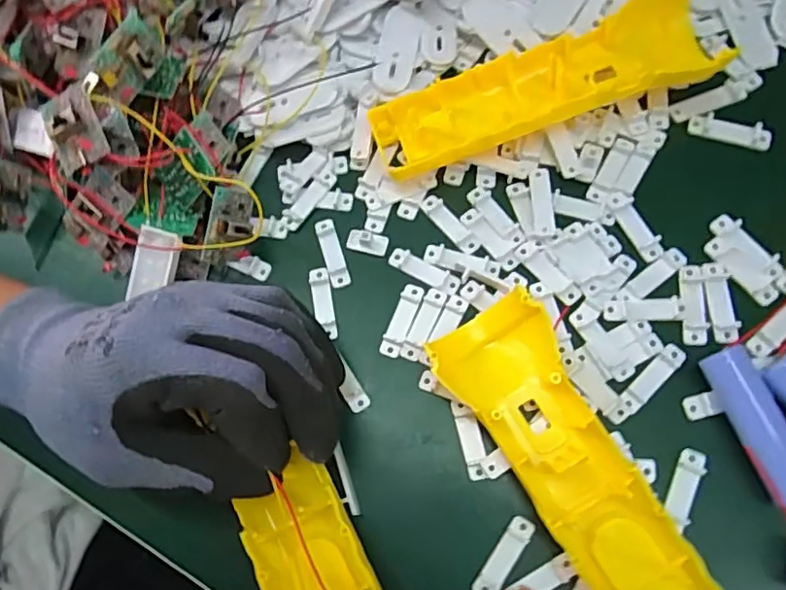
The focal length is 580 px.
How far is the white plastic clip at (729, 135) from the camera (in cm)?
27.6
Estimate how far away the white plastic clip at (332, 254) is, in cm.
29.0
